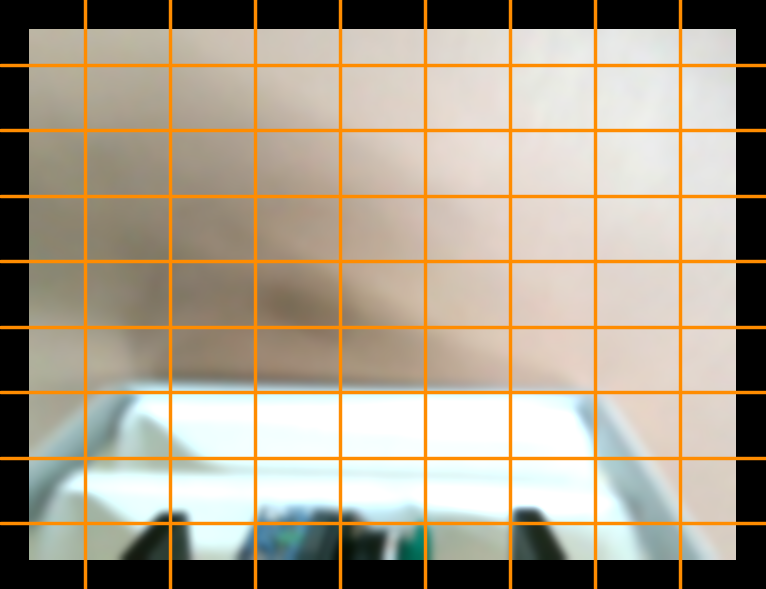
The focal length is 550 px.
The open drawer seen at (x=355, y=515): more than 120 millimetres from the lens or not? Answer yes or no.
yes
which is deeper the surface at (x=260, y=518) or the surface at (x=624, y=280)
surface at (x=624, y=280)
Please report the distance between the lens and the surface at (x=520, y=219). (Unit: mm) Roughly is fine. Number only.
283
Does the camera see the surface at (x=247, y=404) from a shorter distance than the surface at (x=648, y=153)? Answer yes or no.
no
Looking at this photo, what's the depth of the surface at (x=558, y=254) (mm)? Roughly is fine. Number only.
287
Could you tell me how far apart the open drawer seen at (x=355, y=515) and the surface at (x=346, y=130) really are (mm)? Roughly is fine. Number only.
182
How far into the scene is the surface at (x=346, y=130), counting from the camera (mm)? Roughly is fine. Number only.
275
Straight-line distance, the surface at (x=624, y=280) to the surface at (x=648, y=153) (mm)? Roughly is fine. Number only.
65
